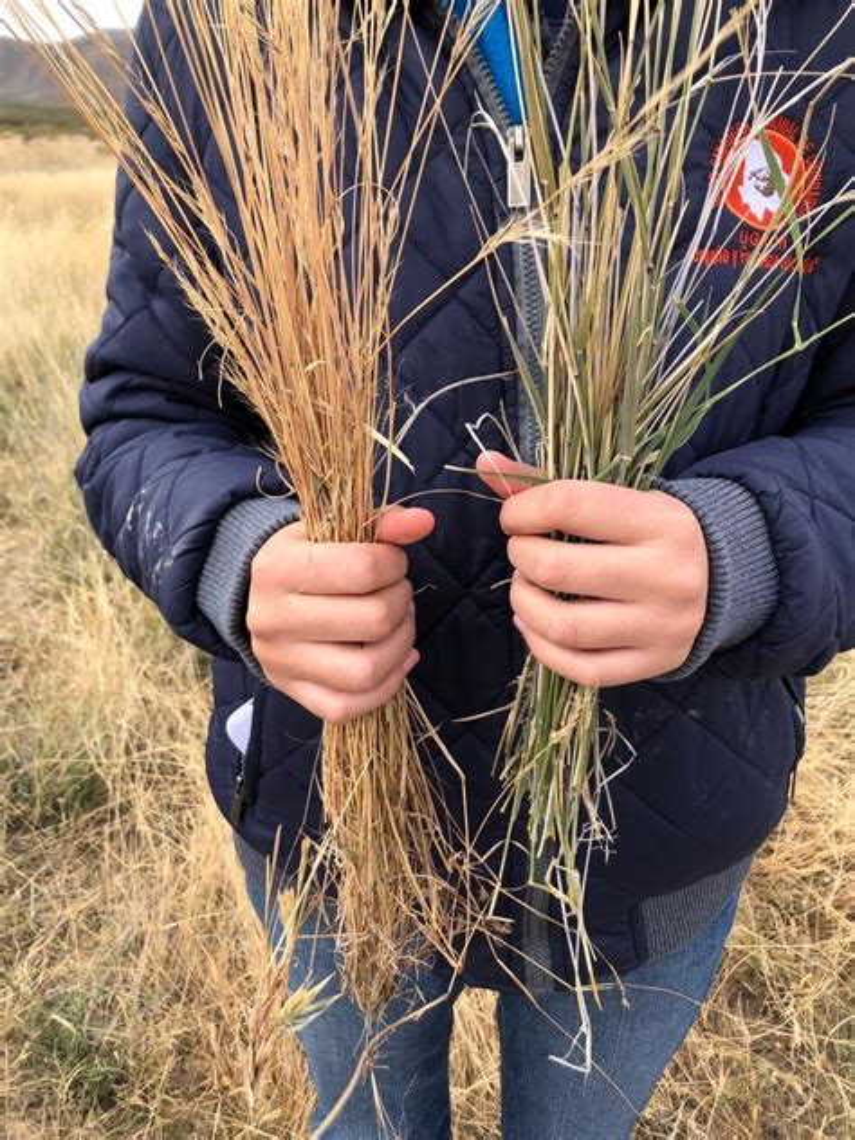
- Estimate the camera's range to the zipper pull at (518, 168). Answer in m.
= 0.726
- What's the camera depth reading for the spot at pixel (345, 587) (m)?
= 0.682
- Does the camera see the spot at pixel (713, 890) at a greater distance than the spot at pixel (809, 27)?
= yes
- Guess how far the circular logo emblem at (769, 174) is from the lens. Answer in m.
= 0.785
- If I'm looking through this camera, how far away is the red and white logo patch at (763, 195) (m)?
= 0.786
